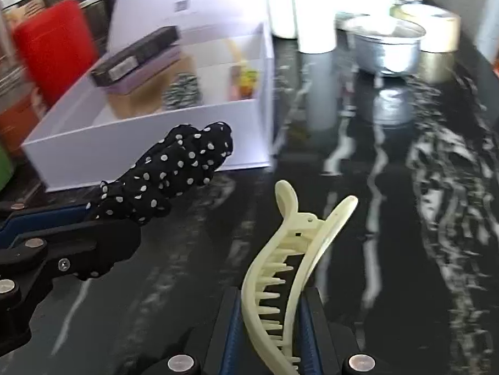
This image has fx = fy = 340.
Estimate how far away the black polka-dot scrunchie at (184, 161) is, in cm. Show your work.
Physical size ≈ 2.4 cm
Edges: (144, 154), (176, 197)
Size in pixels = √((176 − 144)² + (197 − 154)²) = 54 px
Depth = focal length × physical size / size in pixels = 340 × 2.4 / 54 = 15.1 cm
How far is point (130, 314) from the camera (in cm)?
18.5
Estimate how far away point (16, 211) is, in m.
0.114
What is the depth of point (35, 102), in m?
0.317
